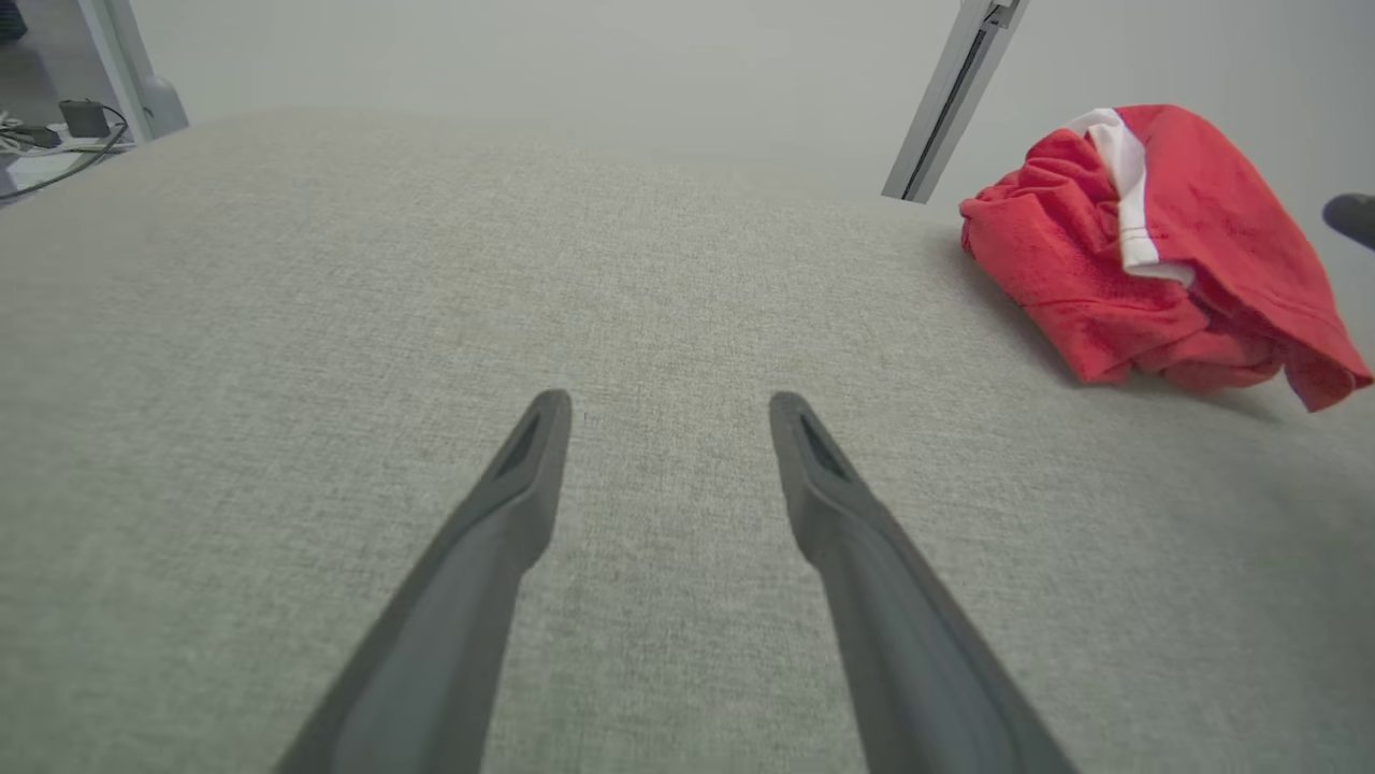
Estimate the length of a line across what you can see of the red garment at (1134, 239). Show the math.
True size ≈ 14.9 cm
Edge pixels: (1051, 134), (1250, 385)
Apparent size = √((1250 − 1051)² + (385 − 134)²) = 320 px
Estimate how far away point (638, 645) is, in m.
0.13
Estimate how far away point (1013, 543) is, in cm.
16.3
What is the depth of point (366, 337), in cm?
18.5
